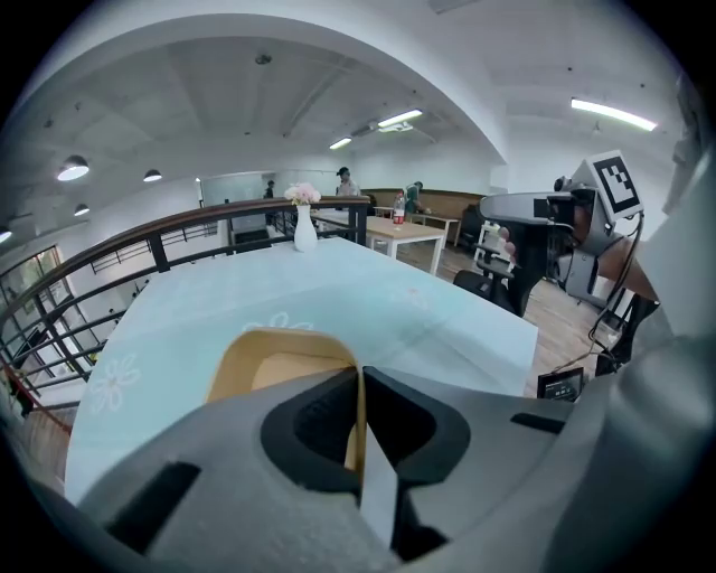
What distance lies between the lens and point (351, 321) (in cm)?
34.2

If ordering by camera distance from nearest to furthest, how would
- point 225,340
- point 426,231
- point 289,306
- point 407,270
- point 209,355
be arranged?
point 209,355
point 225,340
point 289,306
point 407,270
point 426,231

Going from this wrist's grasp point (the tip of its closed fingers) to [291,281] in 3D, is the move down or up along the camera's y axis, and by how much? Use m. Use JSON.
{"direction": "up", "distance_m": 0.067}

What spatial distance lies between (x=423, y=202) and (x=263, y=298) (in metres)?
5.118

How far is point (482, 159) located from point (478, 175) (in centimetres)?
38.7

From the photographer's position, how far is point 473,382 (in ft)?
0.699

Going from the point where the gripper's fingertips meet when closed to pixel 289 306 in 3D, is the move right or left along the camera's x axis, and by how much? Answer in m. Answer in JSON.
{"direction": "left", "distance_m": 0.165}

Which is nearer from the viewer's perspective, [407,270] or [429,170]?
[407,270]

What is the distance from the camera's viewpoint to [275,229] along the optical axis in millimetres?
4529

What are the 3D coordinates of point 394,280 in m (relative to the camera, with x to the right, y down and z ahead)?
(0.118, -0.018, 0.516)

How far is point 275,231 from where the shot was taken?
4.539 meters

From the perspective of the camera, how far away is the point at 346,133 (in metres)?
4.495

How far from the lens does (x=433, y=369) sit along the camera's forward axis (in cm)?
24.0

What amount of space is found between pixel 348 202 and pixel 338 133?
18.969 feet

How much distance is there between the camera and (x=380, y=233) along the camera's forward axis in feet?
4.167

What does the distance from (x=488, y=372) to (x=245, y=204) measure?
1.113 meters

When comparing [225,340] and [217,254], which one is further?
[217,254]

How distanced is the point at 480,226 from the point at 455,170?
1.572m

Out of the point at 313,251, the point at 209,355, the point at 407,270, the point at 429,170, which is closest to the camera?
the point at 209,355

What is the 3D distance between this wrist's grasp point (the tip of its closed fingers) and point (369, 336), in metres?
0.203

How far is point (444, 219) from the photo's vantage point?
3.472 m

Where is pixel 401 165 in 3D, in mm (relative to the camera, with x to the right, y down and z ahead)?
(1384, -3740, 4482)

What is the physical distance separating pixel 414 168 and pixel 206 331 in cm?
564.9

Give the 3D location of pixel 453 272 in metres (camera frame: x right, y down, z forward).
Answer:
(1.636, -0.227, 2.609)

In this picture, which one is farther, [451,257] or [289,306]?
[451,257]

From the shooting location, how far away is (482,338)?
0.295m

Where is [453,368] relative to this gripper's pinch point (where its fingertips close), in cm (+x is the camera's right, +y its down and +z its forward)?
(15.2, 8.3, 13.0)
